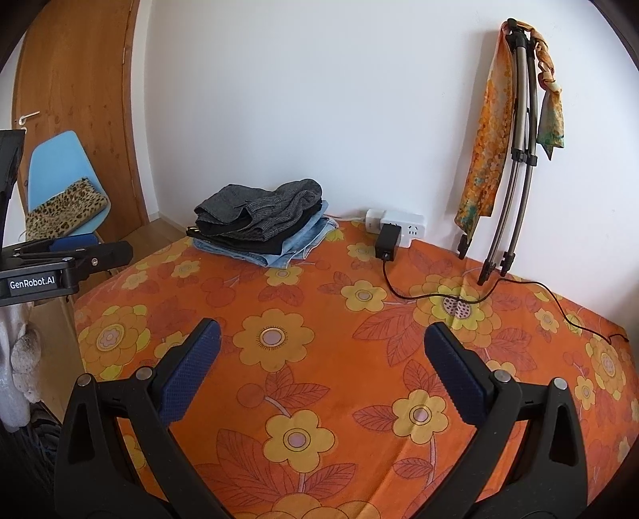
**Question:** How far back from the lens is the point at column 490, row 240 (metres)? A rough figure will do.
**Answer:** About 0.44 m.

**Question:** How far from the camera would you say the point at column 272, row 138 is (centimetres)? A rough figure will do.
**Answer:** About 63 cm.

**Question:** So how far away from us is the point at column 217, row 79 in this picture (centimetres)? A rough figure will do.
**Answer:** It's roughly 62 cm from the lens.

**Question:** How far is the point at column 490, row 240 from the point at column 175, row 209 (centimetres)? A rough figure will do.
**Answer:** Close to 142 cm.

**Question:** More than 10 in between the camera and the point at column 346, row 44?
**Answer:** yes

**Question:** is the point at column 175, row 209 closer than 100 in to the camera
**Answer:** yes

